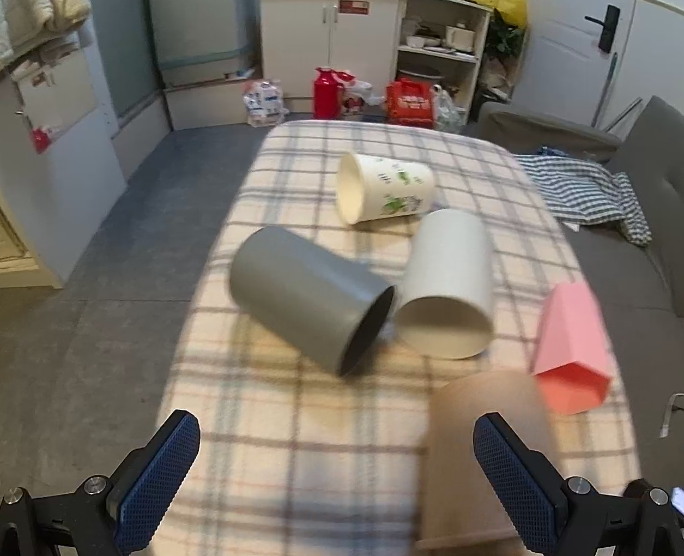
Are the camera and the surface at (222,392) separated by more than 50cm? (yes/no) No
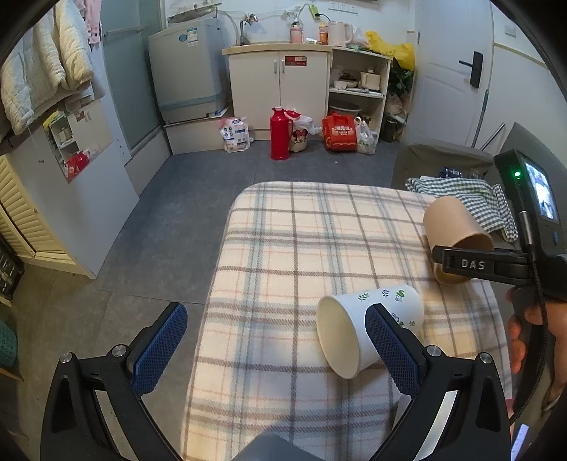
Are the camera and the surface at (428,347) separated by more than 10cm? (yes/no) No
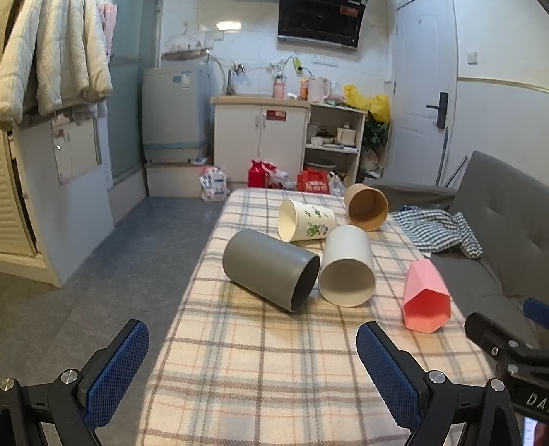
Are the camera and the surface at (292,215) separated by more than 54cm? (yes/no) No
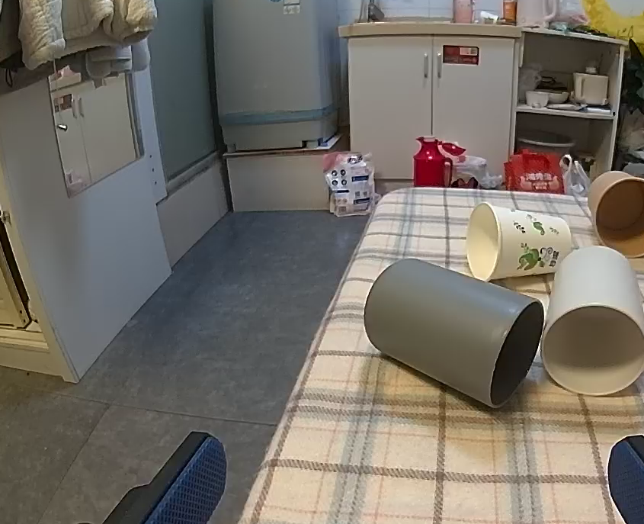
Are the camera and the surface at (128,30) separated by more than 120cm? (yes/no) No
